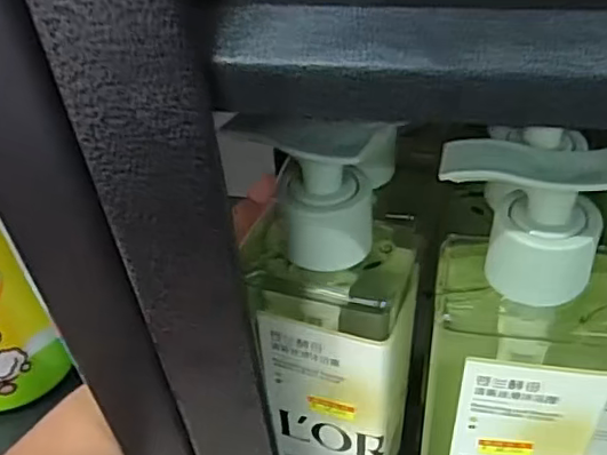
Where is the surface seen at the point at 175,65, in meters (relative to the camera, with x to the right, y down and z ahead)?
(-0.031, -0.038, 0.170)

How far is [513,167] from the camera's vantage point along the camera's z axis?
0.210 meters

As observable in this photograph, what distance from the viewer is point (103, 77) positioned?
0.576 feet

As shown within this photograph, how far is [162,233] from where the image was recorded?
8.01 inches

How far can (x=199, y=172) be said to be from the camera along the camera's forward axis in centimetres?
18.6

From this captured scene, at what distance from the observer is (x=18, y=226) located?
22.1 cm

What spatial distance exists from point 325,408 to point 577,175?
5.70 inches

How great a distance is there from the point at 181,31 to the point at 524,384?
0.553 ft

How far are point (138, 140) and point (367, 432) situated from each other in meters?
0.169

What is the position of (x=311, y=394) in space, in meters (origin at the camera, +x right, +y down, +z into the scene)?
(0.004, 0.074, 0.282)

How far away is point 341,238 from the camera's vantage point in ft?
0.796

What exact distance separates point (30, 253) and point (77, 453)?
12.3cm

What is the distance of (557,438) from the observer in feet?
0.823

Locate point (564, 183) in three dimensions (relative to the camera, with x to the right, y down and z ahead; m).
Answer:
(0.080, -0.013, 0.205)

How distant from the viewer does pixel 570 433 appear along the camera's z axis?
0.810 feet

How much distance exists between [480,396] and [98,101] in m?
0.169

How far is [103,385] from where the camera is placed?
0.901ft
